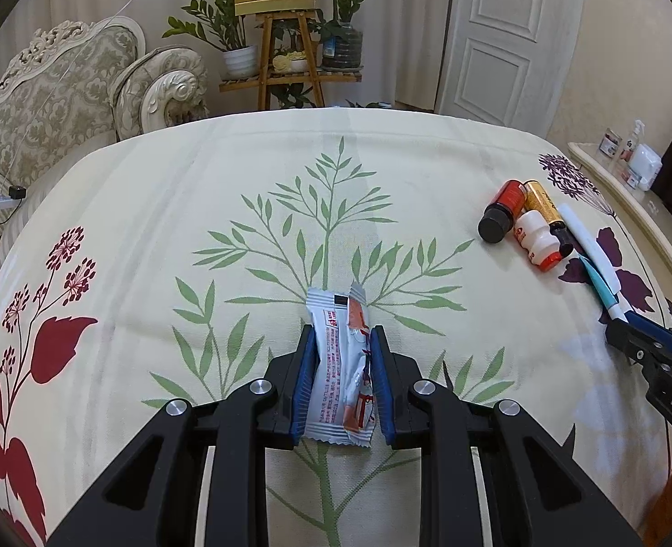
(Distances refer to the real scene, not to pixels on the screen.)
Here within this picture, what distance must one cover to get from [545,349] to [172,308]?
0.210 metres

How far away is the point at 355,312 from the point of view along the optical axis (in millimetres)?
122

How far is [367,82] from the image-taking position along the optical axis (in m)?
1.551

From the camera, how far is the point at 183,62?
0.567 meters

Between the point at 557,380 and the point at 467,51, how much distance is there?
6.681ft

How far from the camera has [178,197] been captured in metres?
0.198

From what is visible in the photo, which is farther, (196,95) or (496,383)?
(196,95)

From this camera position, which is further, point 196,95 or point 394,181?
point 196,95

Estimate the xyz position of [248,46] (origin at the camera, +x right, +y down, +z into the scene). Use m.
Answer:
(-0.358, -0.898, 0.801)

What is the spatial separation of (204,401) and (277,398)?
0.193ft

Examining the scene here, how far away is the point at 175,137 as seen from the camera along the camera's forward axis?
274 millimetres

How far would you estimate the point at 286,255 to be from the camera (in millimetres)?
161

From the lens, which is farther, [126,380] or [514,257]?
[514,257]

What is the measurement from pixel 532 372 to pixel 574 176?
0.960 ft

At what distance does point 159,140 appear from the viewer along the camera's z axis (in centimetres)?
27.5

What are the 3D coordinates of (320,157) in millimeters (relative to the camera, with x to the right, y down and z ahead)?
(-14, -100, 227)

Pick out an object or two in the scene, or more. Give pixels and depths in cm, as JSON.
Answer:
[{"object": "white snack wrapper", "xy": [339, 372], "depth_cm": 10.4}]

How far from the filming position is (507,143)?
270 mm
